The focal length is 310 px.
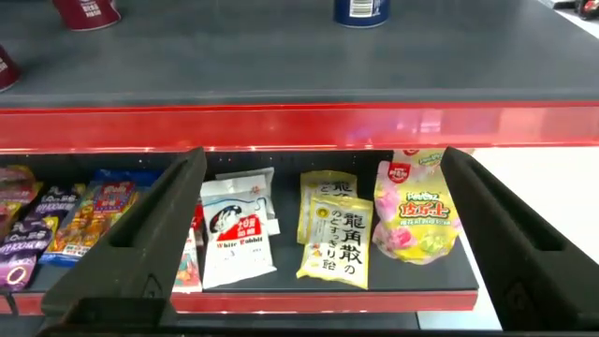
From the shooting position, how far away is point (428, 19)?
1.246ft

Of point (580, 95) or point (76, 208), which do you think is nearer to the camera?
point (580, 95)

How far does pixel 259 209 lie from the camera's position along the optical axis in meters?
0.632

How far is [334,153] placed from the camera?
0.717 metres

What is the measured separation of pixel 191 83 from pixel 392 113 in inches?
7.08

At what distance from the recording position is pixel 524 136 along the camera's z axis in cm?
25.8

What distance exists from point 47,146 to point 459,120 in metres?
0.353

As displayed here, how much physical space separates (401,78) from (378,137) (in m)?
0.062

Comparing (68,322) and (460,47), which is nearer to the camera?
(68,322)

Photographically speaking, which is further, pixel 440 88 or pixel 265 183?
pixel 265 183

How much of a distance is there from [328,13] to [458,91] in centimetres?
22.1

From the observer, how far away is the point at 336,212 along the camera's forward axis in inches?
25.46

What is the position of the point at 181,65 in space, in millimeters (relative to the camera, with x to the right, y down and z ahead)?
(-119, -105, 308)

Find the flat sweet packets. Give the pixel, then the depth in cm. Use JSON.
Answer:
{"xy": [337, 239], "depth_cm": 60.5}

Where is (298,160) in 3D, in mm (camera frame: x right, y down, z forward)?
(-4, -22, 727)

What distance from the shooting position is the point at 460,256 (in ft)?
1.982

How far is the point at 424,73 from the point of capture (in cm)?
28.3

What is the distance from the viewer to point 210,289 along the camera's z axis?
56.7 centimetres
